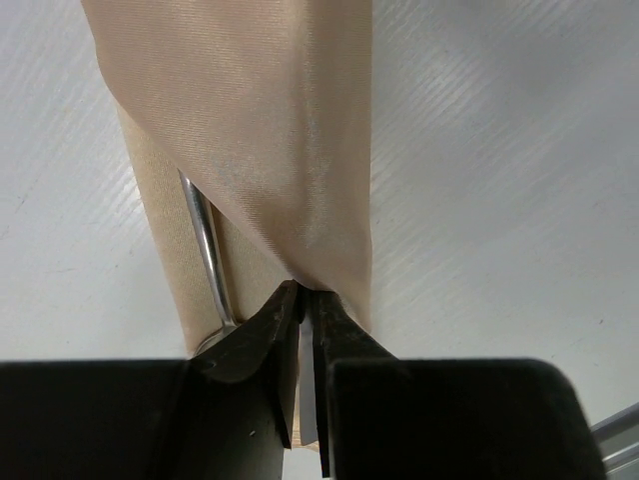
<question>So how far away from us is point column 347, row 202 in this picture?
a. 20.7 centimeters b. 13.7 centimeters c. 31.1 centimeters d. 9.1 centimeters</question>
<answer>b</answer>
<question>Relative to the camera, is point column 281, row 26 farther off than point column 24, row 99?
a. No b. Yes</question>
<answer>a</answer>
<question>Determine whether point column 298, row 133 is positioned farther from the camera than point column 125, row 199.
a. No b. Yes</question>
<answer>a</answer>
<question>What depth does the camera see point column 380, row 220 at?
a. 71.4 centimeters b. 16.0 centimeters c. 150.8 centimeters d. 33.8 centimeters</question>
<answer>b</answer>
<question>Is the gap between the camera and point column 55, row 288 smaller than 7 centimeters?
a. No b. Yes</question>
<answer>a</answer>
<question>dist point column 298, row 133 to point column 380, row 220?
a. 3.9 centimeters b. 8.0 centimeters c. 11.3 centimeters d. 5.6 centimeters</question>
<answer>d</answer>
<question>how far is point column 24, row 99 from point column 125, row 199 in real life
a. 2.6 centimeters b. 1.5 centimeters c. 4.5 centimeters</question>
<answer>c</answer>
